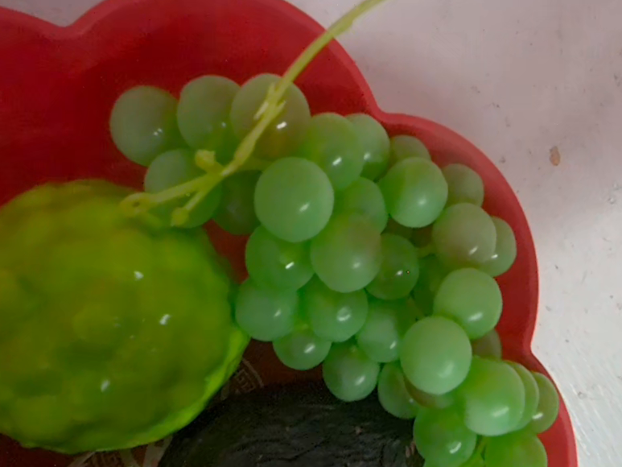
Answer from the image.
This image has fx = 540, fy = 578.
The actual distance between the spot at pixel x=259, y=456 and the spot at pixel x=527, y=36 is close to 19.6 cm.
Looking through the camera, the spot at pixel x=259, y=456 is about 15.1 cm away.
The estimated depth of the spot at pixel x=527, y=36 from the camera is 23.2 cm.
In camera coordinates, the spot at pixel x=389, y=343 has a depth of 15.5 cm.
The photo places the spot at pixel x=579, y=169 at a depth of 23.3 cm.
The depth at the spot at pixel x=446, y=204 is 16.2 cm.
The spot at pixel x=162, y=380 appears at a camera distance of 13.8 cm.
